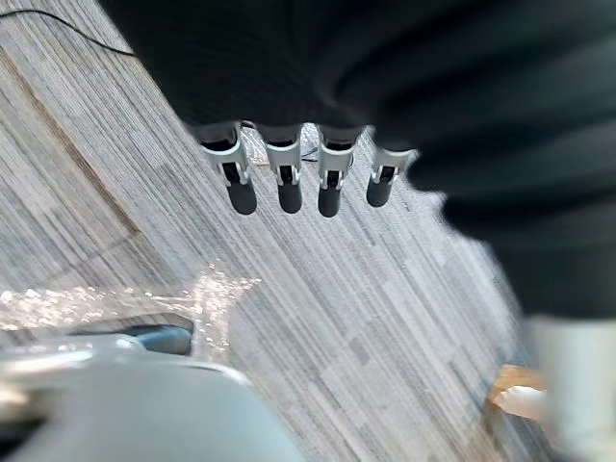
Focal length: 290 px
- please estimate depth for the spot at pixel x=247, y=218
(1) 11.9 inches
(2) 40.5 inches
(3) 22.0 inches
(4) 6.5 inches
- (3)
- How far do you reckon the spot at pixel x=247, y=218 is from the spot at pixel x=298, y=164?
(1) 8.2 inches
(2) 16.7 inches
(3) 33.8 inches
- (2)
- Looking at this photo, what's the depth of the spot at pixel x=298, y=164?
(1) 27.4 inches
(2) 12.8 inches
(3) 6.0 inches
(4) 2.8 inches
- (3)
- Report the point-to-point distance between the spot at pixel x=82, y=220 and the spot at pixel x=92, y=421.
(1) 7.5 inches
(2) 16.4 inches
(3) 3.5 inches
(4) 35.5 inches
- (2)
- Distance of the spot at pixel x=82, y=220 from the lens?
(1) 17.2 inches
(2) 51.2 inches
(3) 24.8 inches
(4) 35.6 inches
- (1)
